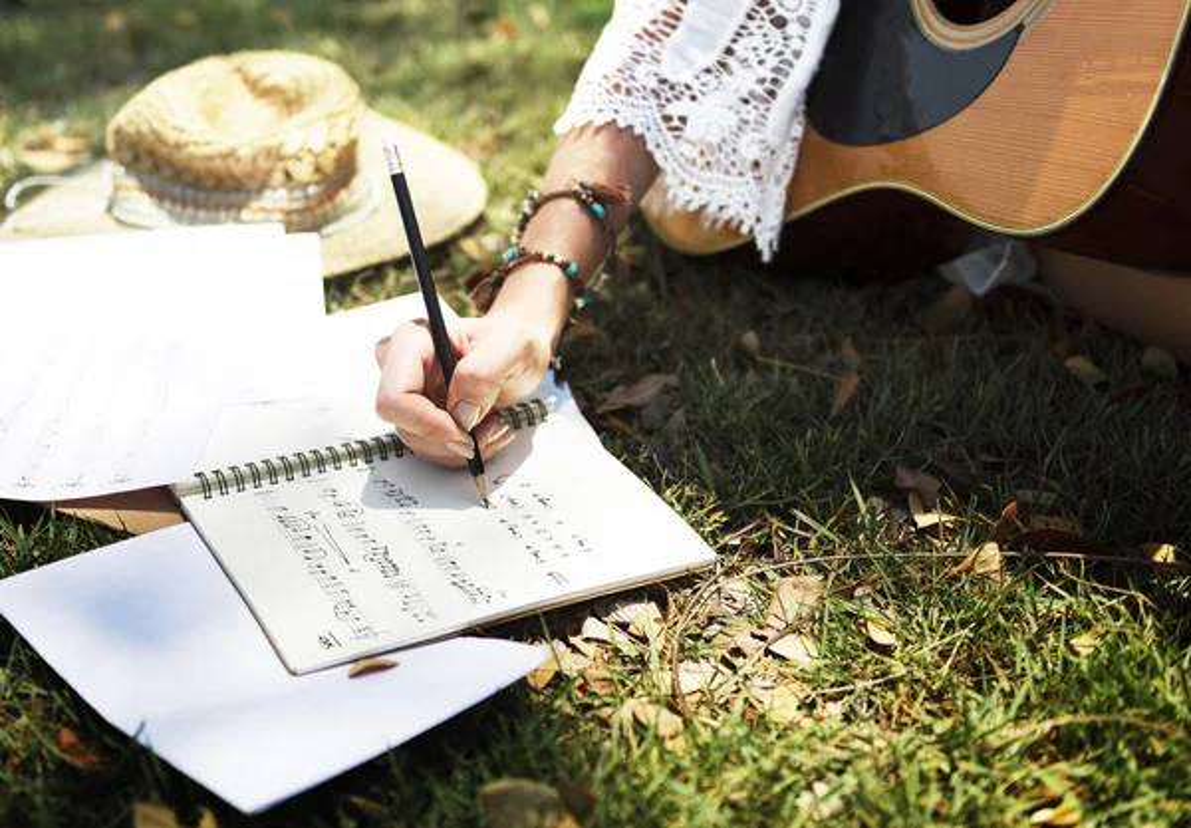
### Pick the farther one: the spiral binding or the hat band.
hat band

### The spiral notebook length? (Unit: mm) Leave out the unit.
229

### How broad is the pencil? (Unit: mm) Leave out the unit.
6

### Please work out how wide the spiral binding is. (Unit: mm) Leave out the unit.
10

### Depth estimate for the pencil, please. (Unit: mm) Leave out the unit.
846

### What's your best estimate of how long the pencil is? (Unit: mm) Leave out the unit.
177

